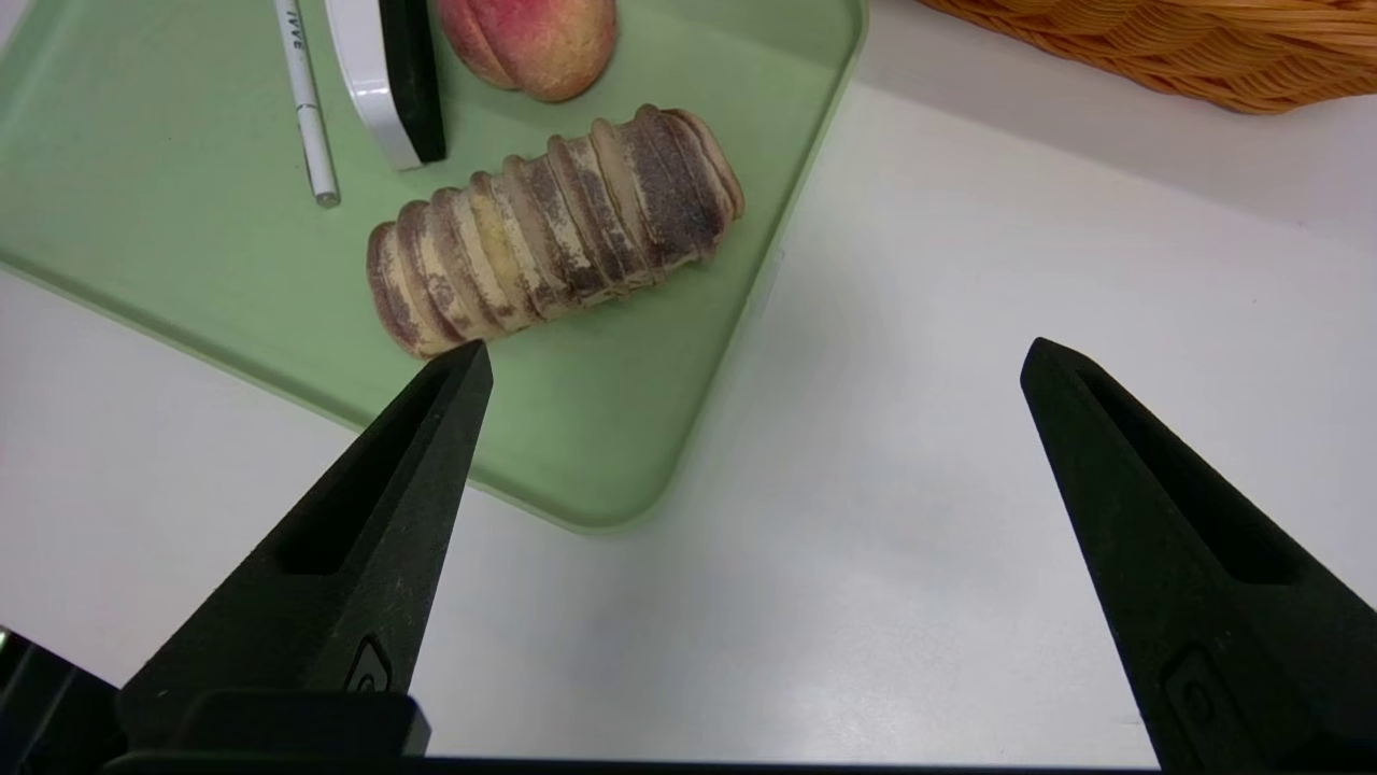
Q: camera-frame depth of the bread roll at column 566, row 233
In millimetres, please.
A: 262
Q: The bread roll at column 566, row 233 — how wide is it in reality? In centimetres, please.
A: 6.0
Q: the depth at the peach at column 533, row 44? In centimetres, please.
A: 26.6
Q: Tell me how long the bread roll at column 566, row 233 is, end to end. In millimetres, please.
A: 147
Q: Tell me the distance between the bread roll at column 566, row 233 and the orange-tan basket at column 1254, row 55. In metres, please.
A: 0.251
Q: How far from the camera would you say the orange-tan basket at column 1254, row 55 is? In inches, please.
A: 9.5
